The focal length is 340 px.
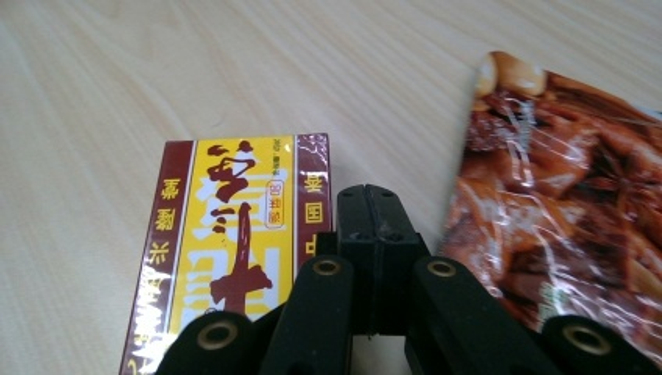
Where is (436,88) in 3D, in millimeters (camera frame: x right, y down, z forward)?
(50, -47, 160)

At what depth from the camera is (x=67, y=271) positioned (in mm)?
126

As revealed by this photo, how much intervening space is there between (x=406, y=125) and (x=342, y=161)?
0.034m

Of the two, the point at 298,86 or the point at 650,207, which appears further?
the point at 298,86

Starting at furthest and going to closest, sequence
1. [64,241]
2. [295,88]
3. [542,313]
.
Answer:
[295,88]
[64,241]
[542,313]

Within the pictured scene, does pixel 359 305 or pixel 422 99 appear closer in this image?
pixel 359 305

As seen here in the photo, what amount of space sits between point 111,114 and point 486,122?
168mm

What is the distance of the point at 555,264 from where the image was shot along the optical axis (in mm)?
113

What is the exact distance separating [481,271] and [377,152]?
61 millimetres

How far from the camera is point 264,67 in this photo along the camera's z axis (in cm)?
16.8

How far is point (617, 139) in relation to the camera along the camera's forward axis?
132mm

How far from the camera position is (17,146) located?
15.2 centimetres

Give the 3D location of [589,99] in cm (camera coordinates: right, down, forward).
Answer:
(11.2, -3.8, 14.5)

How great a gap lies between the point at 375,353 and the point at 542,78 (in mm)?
137

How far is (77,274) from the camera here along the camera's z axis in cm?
12.5

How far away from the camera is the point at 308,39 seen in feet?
0.577

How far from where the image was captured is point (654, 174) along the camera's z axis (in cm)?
12.5
